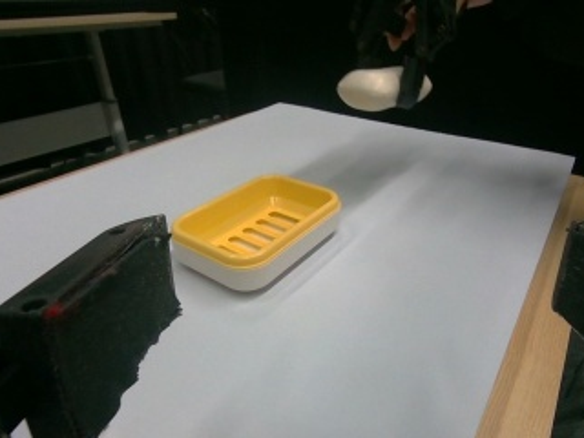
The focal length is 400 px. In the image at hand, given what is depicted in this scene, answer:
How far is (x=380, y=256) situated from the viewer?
0.331m

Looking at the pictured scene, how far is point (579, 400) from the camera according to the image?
0.244 meters

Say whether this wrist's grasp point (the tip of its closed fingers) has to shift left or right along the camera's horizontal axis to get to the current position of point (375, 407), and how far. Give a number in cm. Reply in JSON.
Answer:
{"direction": "right", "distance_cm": 2.6}

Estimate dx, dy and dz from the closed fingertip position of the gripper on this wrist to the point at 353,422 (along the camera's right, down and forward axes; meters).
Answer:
(0.013, 0.100, 0.093)

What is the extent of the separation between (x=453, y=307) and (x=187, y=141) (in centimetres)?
46.1

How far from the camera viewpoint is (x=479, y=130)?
72.9 centimetres

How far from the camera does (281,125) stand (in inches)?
25.81

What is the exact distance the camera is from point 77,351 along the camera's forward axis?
6.3 centimetres

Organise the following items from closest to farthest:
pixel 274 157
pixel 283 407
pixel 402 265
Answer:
pixel 283 407 < pixel 402 265 < pixel 274 157

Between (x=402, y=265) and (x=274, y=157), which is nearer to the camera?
(x=402, y=265)

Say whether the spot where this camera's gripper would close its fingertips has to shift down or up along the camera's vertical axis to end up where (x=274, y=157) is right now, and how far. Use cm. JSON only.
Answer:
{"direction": "up", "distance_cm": 8.9}

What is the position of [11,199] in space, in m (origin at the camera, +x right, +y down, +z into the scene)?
(-0.302, -0.021, 0.455)

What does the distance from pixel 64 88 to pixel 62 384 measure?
2271 mm

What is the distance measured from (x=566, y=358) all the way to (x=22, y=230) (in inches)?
18.53

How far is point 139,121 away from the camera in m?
2.239

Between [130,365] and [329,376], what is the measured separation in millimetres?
174

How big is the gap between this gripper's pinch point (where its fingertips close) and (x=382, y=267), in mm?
215

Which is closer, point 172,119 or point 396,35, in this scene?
point 396,35

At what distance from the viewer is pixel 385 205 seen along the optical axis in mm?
408

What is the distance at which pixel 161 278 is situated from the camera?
0.292ft

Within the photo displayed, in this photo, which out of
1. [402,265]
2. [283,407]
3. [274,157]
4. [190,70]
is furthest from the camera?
[190,70]

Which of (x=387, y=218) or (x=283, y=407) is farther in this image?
(x=387, y=218)

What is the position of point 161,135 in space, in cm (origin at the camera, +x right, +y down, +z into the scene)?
(-73.4, -47.2, 232.1)

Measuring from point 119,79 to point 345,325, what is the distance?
2197 mm

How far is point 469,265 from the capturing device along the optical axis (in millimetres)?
313

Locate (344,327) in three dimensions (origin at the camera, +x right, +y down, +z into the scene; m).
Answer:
(0.035, 0.073, 0.264)

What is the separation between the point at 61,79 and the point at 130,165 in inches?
69.59
